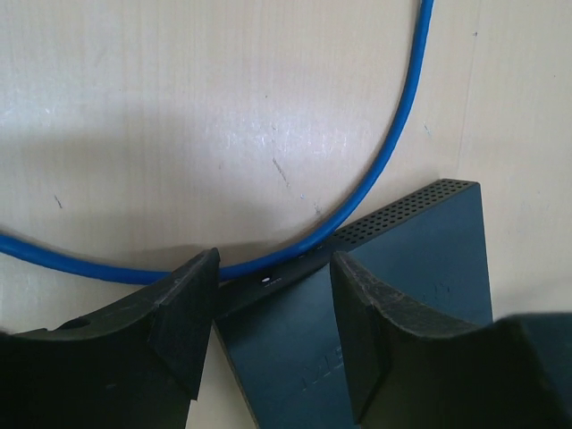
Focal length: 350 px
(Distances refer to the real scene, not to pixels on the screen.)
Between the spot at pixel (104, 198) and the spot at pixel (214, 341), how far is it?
About 8.1 centimetres.
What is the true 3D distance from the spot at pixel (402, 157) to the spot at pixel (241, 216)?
About 9.9 centimetres.
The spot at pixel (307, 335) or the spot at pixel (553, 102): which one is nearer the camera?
The spot at pixel (307, 335).
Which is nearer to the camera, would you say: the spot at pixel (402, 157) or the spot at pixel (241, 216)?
The spot at pixel (241, 216).
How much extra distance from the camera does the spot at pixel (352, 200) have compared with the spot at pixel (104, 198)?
About 4.9 centimetres.
